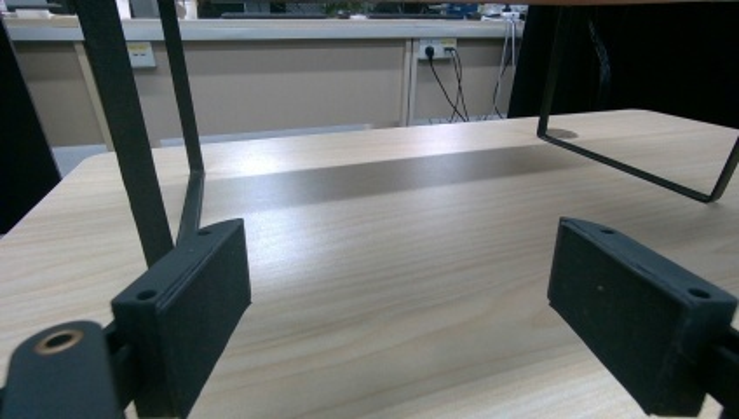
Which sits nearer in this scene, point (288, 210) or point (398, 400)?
point (398, 400)

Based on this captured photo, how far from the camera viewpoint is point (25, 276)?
205mm

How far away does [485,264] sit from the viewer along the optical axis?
0.210 metres

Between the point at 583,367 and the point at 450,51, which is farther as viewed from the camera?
the point at 450,51

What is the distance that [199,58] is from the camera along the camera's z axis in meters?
1.158

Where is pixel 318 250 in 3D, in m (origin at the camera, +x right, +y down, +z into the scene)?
(-0.030, 0.023, 0.221)

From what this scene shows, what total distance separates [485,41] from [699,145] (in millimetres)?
1197

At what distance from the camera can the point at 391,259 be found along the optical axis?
21.4 centimetres

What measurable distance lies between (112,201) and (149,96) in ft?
3.595

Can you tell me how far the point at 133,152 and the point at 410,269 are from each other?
0.138m

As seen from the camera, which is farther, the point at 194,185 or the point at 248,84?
the point at 248,84

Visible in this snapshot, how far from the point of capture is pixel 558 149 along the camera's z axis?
1.298 ft

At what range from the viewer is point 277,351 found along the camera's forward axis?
0.154 m

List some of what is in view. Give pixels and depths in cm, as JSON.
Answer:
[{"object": "shelf leg", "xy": [122, 131], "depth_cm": 13.1}]

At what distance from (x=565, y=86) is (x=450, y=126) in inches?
38.89

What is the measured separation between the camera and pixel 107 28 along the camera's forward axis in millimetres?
118

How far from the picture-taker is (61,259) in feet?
0.721

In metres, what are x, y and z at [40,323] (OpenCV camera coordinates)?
(-0.153, 0.053, 0.175)
